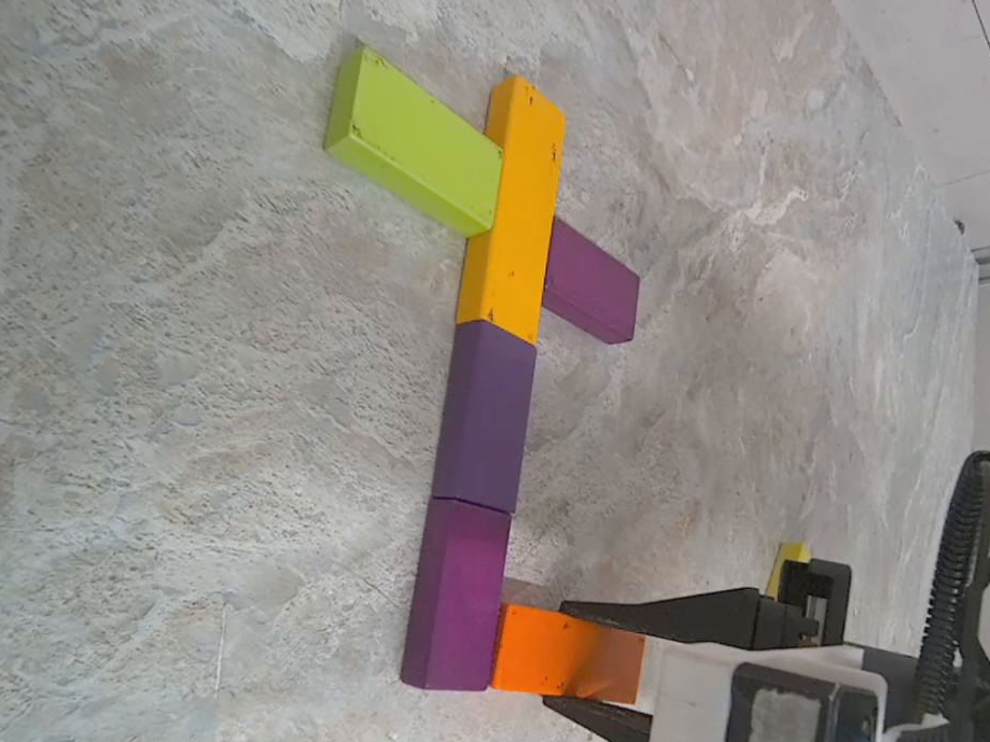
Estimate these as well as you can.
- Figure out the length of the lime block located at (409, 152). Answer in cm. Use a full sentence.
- The longest measurement of the lime block located at (409, 152) is around 6.3 centimetres.
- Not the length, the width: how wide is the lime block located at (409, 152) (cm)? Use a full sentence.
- Edge to edge, the lime block located at (409, 152) spans 3.4 centimetres.
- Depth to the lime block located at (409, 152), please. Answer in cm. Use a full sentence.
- Relative to the camera, the lime block located at (409, 152) sits at a depth of 23.1 centimetres.
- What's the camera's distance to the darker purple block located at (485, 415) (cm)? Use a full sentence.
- The distance between the lens and the darker purple block located at (485, 415) is 25.2 centimetres.
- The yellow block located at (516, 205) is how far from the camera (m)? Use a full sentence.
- The yellow block located at (516, 205) is at a depth of 0.264 metres.
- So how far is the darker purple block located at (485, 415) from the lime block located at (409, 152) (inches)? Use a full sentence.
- The direct distance between the darker purple block located at (485, 415) and the lime block located at (409, 152) works out to 3.3 inches.
